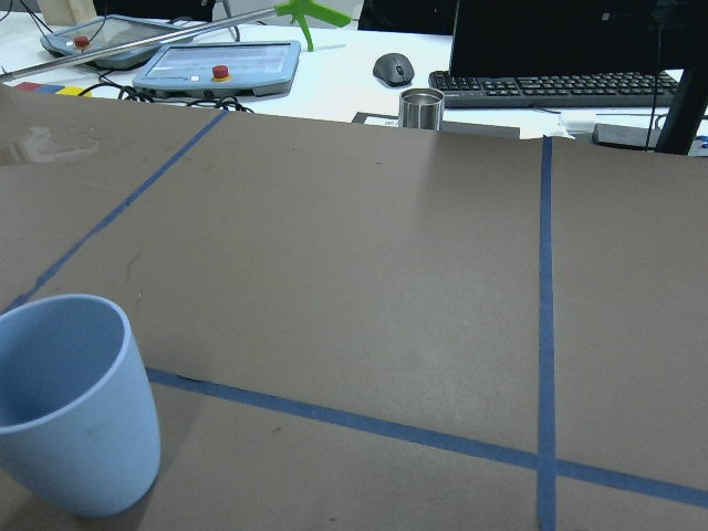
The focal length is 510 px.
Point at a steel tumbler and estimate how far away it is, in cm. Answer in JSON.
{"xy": [422, 108], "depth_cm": 63.3}
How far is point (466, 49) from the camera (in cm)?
62.3
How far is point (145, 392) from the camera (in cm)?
25.7
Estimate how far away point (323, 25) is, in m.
1.273
